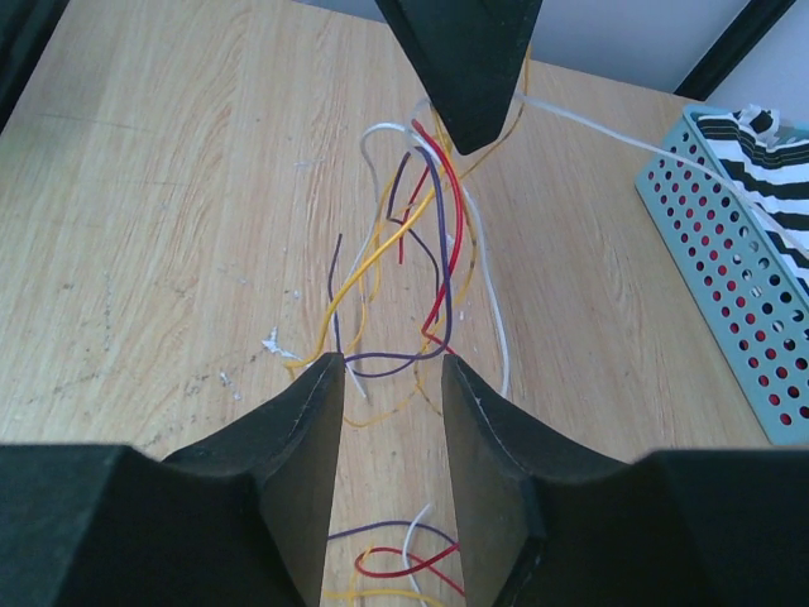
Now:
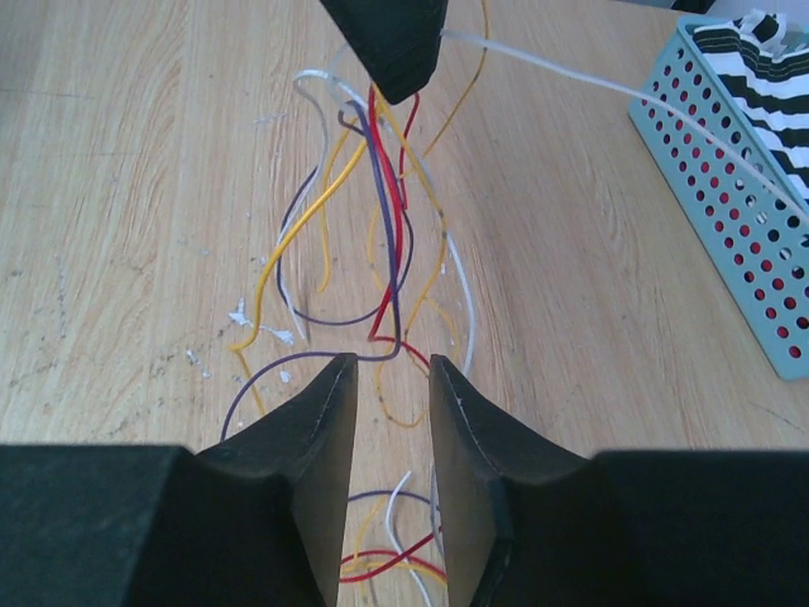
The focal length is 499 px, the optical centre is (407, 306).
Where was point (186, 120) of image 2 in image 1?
[233, 158]
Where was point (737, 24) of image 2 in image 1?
[736, 116]
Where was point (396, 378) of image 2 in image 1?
[414, 415]
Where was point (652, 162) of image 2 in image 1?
[656, 231]
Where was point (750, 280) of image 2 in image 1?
[744, 348]
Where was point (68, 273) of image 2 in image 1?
[115, 290]
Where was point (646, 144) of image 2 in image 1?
[651, 215]
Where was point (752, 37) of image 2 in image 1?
[750, 128]
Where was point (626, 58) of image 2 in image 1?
[634, 135]
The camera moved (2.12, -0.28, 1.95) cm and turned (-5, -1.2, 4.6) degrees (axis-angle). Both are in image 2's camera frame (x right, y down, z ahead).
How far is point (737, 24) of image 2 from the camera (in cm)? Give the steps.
Same point in image 1: (736, 116)
Lens distortion: small
Without the rotation = (736, 116) rotated by (5, 1.2, -4.6) degrees = (746, 33)
Shift in x = 746 - 737 = 9 px, too small to triangulate
Depth by eye: about 40.0 cm
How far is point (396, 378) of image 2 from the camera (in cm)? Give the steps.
Same point in image 1: (414, 415)
Lens distortion: small
Without the rotation = (414, 415) rotated by (5, 1.2, -4.6) degrees = (431, 369)
Shift in x = 431 - 396 = 35 px
Pixels from centre = 431 - 407 = 24 px
Depth = (focal length * move right - pixels from centre * move ahead) / shift = (499 * 2.12 - 24 * 1.95) / 35 = (1057.88 - 46.8) / 35 = 1011.08 / 35 = 28.9 cm
